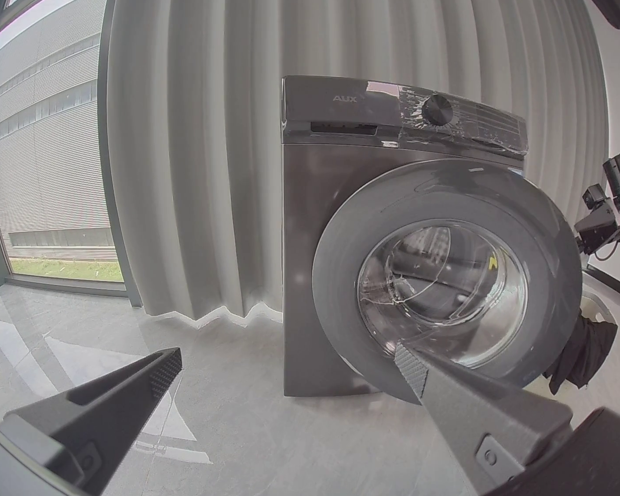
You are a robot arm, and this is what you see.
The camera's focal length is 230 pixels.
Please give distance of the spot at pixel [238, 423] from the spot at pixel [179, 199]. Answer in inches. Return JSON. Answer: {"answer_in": 30.0}
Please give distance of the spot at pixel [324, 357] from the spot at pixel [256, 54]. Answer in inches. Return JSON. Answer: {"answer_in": 38.6}
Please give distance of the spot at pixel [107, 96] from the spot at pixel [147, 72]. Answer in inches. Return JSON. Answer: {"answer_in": 6.8}
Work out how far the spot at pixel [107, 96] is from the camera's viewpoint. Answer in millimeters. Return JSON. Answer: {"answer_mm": 524}
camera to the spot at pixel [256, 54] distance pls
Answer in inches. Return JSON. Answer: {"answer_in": 24.2}
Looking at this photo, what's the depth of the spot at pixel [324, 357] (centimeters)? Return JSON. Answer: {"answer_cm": 57.4}
